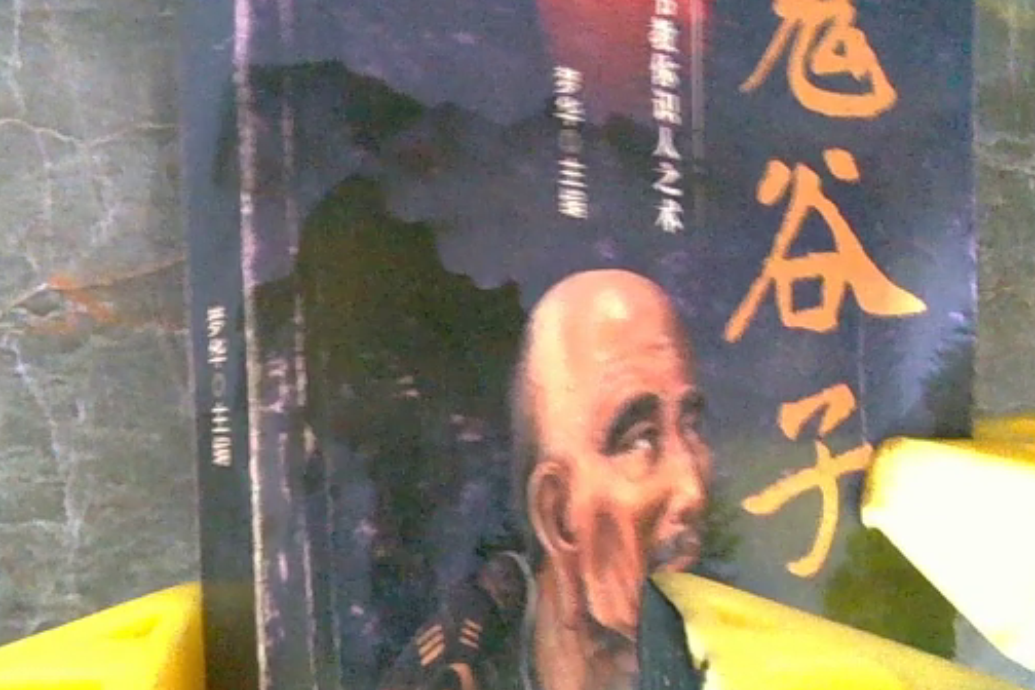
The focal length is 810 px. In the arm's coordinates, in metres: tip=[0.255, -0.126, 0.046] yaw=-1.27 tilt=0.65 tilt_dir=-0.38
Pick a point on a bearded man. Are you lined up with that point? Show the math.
Bearded man: pixel (610, 422)
Going straight down, the gripper lands at: (442, 611)
Error right in the image ≈ 0.030 m
Error up in the image ≈ 0.021 m
Image right, in the arm's axes = (cos(yaw), sin(yaw)) = (cos(-1.27), sin(-1.27)) = (0.296, -0.955)
Image up, in the arm's axes = (-sin(yaw), cos(yaw)) = (0.955, 0.296)
Move = error right × image right + error up × image up = 0.030 × (0.296, -0.955) + 0.021 × (0.955, 0.296) = (0.029, -0.022) m
Target = tip + move = (0.255, -0.126) + (0.029, -0.022) = (0.284, -0.148) m
Distance to move = √(0.029² + (-0.022)²) = 0.036 m
Lined up (within 0.02 m)? 0.036 ≥ 0.02, so no
